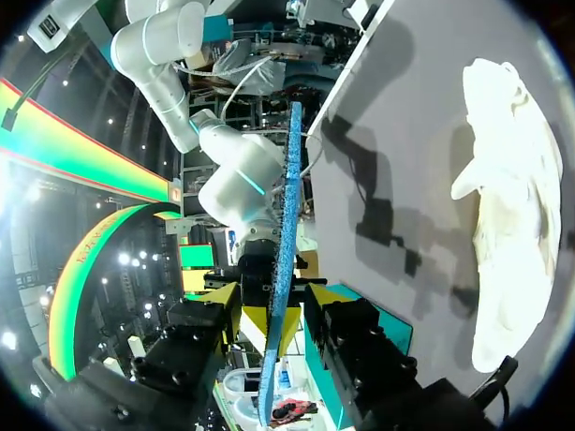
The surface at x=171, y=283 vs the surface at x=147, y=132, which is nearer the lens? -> The surface at x=147, y=132
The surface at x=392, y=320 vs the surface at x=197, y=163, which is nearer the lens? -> The surface at x=392, y=320
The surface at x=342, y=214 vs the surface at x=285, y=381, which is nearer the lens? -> The surface at x=342, y=214
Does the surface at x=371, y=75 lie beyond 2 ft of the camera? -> No
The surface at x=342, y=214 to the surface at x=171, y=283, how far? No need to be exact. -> 22 ft
